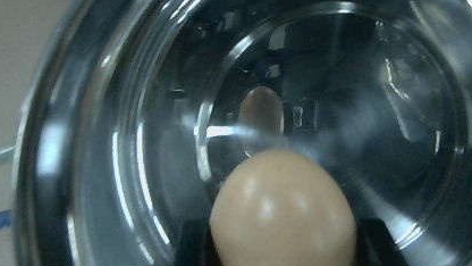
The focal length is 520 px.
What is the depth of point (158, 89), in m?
0.240
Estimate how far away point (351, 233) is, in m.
0.149
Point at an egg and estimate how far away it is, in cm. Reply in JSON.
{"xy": [281, 221], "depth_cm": 14.3}
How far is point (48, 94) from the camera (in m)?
0.171
